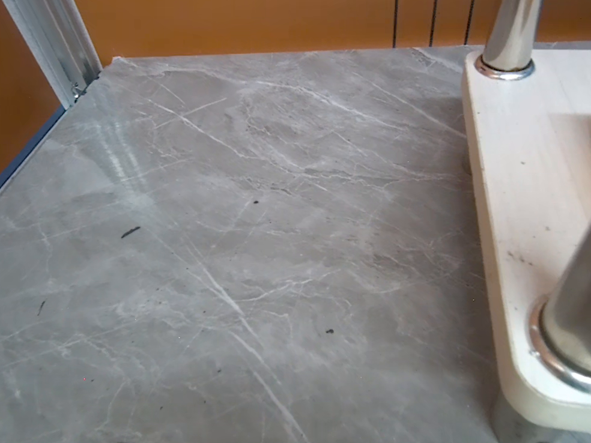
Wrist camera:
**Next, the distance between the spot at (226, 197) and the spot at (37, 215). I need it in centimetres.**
approx. 12.5cm

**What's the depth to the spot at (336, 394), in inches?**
approx. 6.9in

